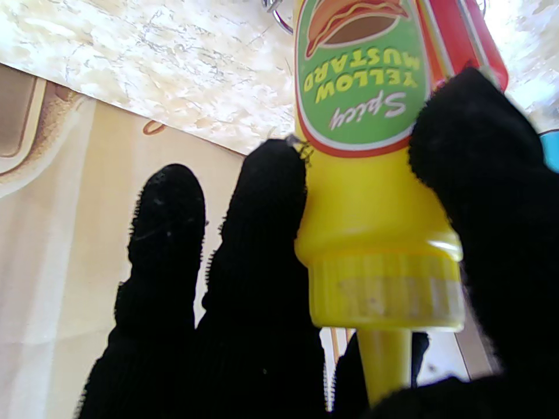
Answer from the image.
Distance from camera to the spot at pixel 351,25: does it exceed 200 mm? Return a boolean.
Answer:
false
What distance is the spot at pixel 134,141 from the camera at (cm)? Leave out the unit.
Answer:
32
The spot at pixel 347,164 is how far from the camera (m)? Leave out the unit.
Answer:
0.09
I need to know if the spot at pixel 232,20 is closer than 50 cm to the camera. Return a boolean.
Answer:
true
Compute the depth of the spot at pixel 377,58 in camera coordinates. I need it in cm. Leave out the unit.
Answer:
9
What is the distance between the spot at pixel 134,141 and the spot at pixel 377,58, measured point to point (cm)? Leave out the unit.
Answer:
28
